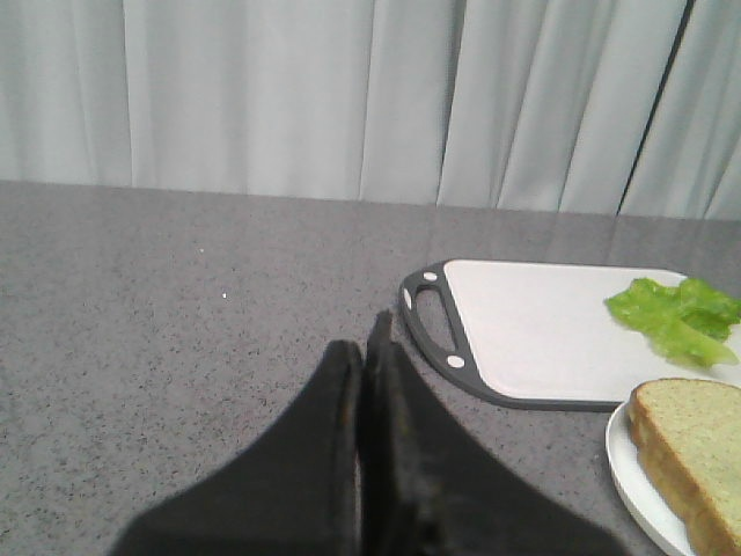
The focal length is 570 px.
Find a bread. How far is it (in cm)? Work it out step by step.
Position in the image: (686, 422)
Opposite edges: (684, 379), (684, 521)
Size in the image = 521 - 379 = 142 px
True size ≈ 10.2 cm
Distance = focal length × true size / size in the image = 570 × 10.2 / 142 = 40.9 cm
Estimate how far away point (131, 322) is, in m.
0.515
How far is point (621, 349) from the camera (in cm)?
53.5
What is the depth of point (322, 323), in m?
0.539
